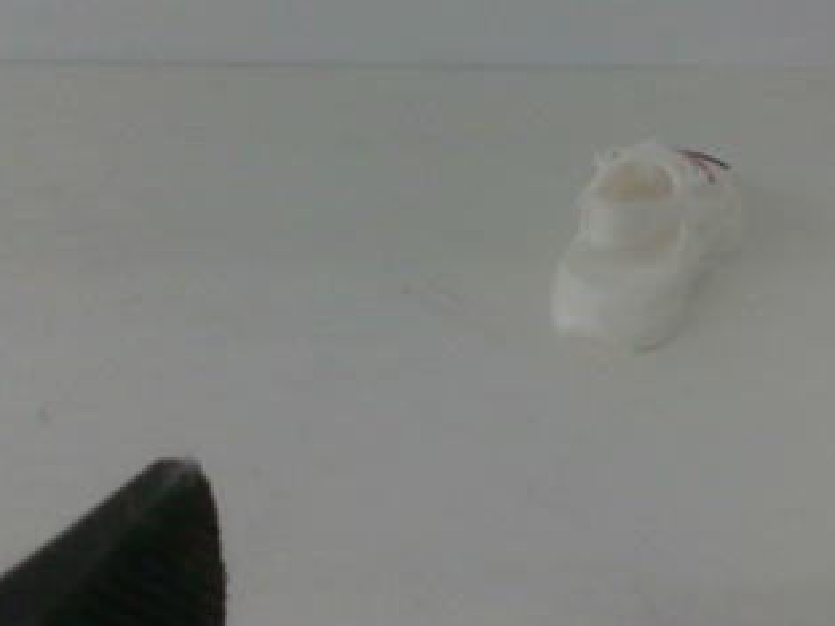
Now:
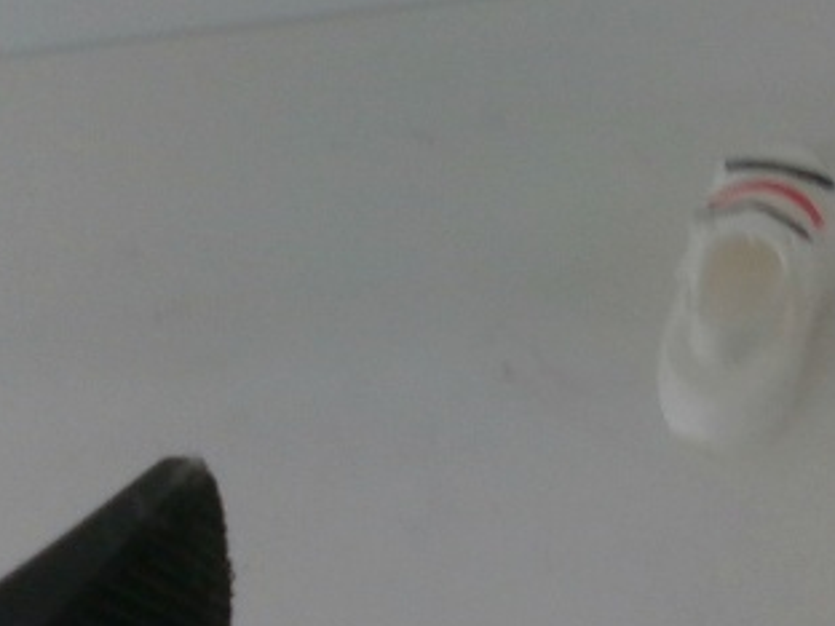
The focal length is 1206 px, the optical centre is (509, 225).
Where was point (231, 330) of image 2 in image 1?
[139, 243]
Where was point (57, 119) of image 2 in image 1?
[3, 99]
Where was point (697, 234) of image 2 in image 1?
[602, 161]
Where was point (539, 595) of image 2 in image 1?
[413, 437]
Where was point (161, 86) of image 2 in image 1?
[110, 88]
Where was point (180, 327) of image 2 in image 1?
[89, 238]
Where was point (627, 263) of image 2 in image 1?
[533, 229]
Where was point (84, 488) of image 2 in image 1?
out of view
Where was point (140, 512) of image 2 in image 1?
on the gripper
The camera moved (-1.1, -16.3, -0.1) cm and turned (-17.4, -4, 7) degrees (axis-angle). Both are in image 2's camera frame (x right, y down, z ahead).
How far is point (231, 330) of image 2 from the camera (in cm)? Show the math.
In image 1: (139, 243)
Lens distortion: small
Without the rotation = (139, 243) rotated by (17.4, 4, -7) degrees = (200, -87)
Shift in y = -87 - 330 = -417 px
Pixels from centre = -87 - 225 = -312 px
Depth = (focal length * move down - pixels from centre * move ahead) / shift = (1206 * (-16.3) - (-312) * (-0.1)) / (-417) = (-19657.8 - 31.2) / (-417) = -19689 / (-417) = 47.2 cm
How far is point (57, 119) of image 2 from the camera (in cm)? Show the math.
In image 1: (3, 99)
Lens distortion: small
Without the rotation = (3, 99) rotated by (17.4, 4, -7) degrees = (32, -222)
Shift in y = -222 - 119 = -341 px
Pixels from centre = -222 - 225 = -447 px
Depth = (focal length * move down - pixels from centre * move ahead) / shift = (1206 * (-16.3) - (-447) * (-0.1)) / (-341) = (-19657.8 - 44.7) / (-341) = -19702.5 / (-341) = 57.8 cm
